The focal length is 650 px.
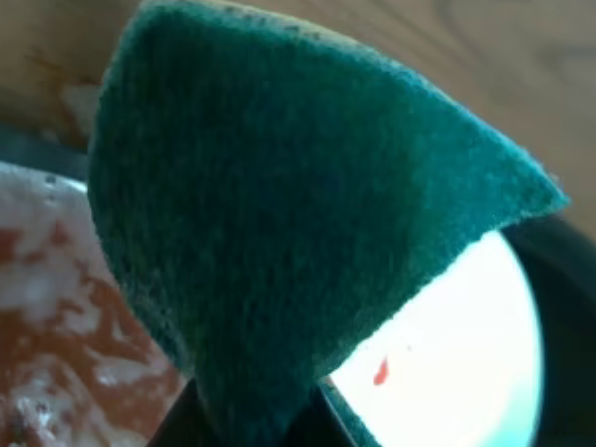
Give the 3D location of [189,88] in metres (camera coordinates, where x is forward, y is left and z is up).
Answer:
(0.083, 0.014, 0.018)

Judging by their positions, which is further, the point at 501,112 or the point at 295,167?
the point at 501,112

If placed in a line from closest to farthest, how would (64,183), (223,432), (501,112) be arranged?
(223,432) < (64,183) < (501,112)

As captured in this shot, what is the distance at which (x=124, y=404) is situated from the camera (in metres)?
0.28

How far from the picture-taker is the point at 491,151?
89 mm

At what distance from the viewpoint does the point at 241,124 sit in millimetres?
82

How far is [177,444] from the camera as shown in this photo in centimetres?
7.2

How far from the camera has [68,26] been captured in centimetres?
30.1

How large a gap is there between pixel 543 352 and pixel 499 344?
0.200 feet

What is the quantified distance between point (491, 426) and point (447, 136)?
1.080 feet

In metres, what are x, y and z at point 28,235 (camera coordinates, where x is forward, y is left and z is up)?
(0.271, 0.116, -0.005)

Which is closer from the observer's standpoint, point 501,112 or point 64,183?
point 64,183

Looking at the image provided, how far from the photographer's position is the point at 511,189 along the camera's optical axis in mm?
90

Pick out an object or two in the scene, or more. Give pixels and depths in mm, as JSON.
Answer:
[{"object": "dark green sponge", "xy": [277, 215], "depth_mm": 81}]

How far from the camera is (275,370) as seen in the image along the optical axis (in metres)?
0.08

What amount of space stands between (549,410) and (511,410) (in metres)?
0.05

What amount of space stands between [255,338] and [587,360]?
1.384ft

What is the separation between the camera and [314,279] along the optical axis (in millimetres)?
82
